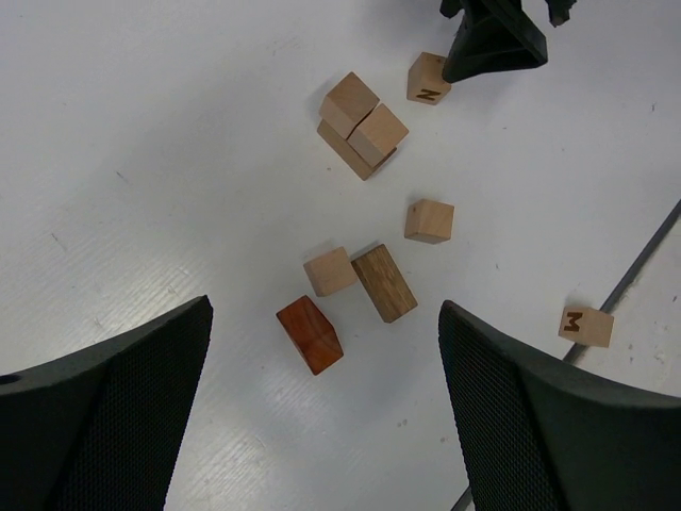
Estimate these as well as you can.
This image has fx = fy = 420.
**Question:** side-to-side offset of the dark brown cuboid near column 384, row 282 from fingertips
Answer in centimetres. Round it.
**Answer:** Should be 4 cm to the right.

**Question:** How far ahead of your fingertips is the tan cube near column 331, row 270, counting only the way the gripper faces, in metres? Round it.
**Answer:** About 0.11 m, forward only.

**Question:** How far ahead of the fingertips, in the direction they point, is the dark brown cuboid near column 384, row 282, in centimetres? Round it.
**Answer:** Approx. 12 cm.

